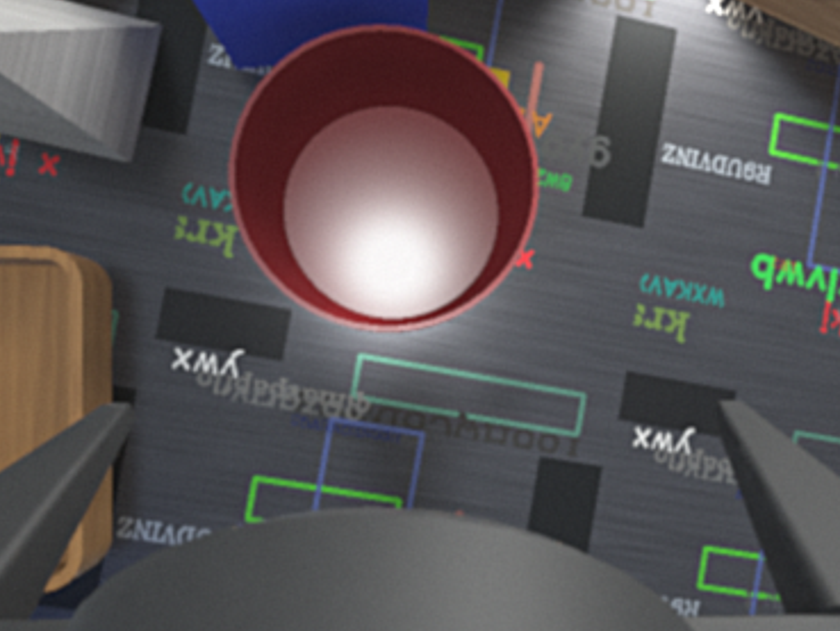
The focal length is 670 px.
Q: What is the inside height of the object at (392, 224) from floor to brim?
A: about 0.049 m
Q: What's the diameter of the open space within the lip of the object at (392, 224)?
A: about 0.092 m
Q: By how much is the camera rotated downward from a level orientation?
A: about 86 deg
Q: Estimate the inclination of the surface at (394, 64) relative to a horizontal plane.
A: about 85 deg
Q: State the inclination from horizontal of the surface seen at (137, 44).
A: about 90 deg
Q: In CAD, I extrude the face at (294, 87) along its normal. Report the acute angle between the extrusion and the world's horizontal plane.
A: about 3 deg
